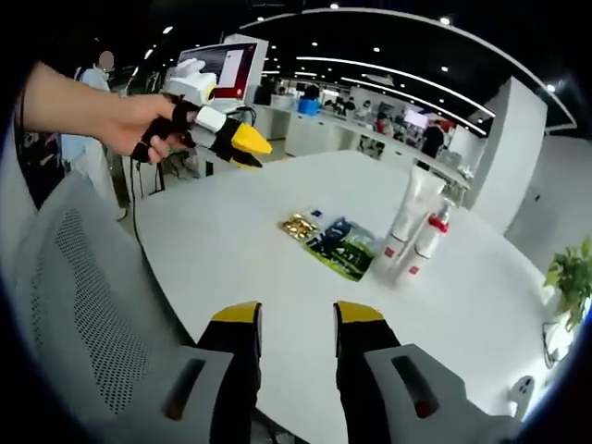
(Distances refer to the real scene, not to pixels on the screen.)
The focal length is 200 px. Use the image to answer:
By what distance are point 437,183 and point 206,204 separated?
0.437m

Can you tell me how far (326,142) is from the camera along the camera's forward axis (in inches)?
105.72

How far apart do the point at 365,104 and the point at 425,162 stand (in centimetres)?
335.8

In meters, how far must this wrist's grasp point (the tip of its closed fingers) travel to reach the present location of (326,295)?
0.153

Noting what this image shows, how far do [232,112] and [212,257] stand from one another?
427mm

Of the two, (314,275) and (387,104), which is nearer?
(314,275)

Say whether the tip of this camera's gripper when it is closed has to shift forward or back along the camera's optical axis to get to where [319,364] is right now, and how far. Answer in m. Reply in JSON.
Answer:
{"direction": "forward", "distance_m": 0.051}

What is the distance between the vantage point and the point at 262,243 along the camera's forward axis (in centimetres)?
33.1

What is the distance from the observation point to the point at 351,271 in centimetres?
31.1

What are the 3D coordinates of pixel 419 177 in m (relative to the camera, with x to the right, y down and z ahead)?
(0.186, -0.064, 0.253)

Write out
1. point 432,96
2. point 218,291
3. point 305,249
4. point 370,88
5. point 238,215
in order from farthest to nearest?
point 370,88
point 432,96
point 238,215
point 305,249
point 218,291

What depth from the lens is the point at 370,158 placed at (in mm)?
1093

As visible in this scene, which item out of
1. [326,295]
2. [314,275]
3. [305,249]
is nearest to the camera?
[326,295]

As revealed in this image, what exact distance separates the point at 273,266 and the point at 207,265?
4.01 inches

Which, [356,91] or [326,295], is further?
[356,91]

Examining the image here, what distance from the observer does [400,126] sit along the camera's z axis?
3.974m

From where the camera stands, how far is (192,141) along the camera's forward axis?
20.6cm

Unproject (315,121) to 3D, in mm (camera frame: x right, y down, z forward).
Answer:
(269, -1434, 2632)

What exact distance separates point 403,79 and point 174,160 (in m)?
5.449

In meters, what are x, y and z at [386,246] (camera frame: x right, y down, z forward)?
(0.144, 0.045, 0.295)

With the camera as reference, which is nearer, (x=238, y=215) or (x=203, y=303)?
(x=203, y=303)

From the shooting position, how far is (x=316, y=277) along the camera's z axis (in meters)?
0.293

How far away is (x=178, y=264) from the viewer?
253mm

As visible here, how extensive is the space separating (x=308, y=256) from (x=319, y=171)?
1.427 feet

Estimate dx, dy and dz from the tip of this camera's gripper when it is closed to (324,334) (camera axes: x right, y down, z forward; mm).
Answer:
(22, 90, 87)

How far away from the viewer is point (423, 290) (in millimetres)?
295

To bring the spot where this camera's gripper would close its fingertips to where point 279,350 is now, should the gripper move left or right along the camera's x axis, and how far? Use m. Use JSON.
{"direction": "left", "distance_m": 0.032}
